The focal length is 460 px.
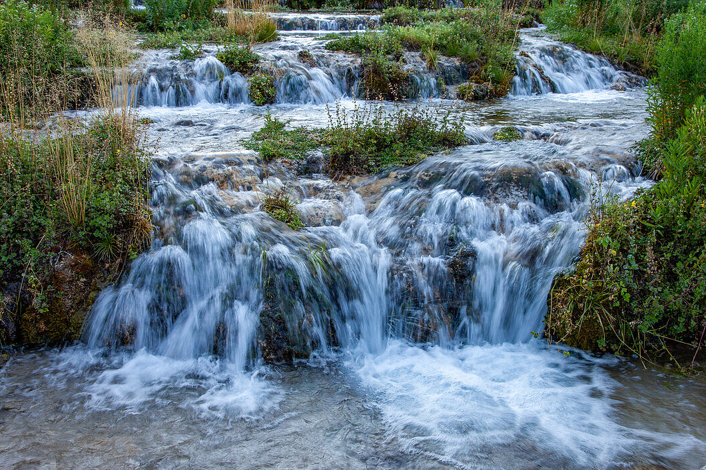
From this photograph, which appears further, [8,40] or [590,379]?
[8,40]

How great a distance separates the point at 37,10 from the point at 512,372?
414 inches

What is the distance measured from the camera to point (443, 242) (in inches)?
195

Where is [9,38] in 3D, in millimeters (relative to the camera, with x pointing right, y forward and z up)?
(-5785, 7817, 3306)

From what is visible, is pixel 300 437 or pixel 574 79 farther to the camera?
pixel 574 79

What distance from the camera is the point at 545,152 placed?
636cm

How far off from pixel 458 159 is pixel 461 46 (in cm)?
646

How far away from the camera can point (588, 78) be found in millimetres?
11952

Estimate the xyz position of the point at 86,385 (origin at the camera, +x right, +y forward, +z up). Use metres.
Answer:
(-2.12, 3.72, -1.20)

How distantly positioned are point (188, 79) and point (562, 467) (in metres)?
9.55

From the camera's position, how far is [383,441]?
3.15 metres

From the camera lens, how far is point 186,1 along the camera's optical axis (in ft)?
43.8

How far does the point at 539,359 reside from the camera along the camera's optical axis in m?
4.08

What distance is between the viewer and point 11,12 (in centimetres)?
814

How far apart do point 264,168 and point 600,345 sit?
4.37m

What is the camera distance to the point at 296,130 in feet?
24.2

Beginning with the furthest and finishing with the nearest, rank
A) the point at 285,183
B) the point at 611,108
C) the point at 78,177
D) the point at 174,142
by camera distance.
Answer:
1. the point at 611,108
2. the point at 174,142
3. the point at 285,183
4. the point at 78,177

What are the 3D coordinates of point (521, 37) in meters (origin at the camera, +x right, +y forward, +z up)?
(5.10, 13.94, 5.99)

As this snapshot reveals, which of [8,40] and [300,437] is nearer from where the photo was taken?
[300,437]

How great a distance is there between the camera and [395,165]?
6485 mm

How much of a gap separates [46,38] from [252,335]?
7.81m

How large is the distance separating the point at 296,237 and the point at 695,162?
3712mm

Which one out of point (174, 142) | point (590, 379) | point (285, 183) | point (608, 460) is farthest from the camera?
point (174, 142)
